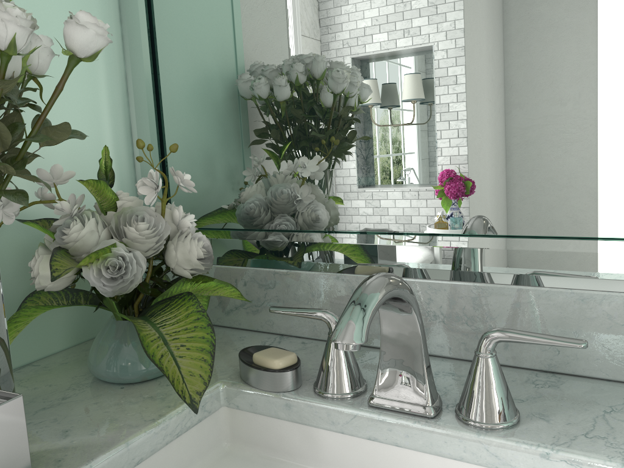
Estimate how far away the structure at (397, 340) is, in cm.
68.5
